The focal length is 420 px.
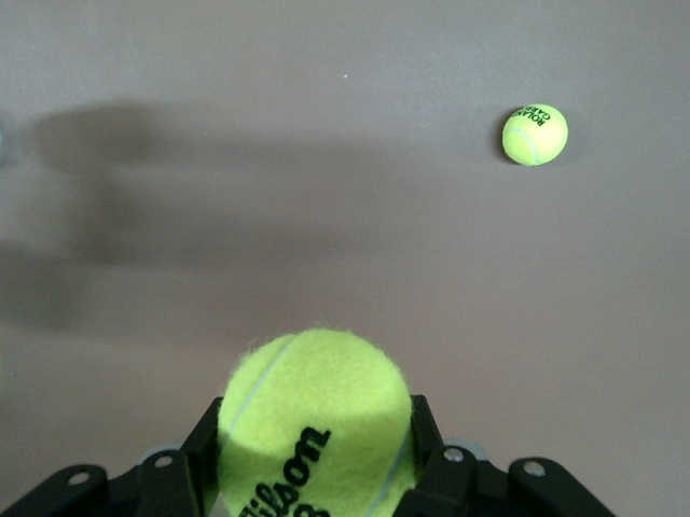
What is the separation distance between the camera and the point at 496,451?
0.655 meters

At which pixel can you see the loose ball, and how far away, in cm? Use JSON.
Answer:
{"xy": [535, 134], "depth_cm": 44.5}

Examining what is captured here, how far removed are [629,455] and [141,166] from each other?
0.830 m

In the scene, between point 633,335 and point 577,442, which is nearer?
point 633,335

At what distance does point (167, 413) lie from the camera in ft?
2.260

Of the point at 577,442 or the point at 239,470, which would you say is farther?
the point at 577,442

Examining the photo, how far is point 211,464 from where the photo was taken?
12.6 centimetres

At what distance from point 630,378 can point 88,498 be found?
688mm

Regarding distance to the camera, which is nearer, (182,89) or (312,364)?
(312,364)

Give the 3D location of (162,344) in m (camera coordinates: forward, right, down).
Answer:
(0.646, -0.288, 0.131)

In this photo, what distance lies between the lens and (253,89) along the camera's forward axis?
0.515 m

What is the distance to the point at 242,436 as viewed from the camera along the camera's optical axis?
4.68 inches

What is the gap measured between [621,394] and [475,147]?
1.386 feet

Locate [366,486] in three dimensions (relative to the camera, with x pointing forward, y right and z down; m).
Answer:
(0.114, 0.005, 0.062)

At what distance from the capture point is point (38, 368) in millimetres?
684

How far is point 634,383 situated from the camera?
59.4cm

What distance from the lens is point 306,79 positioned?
50.5cm

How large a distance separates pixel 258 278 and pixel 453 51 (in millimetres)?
384
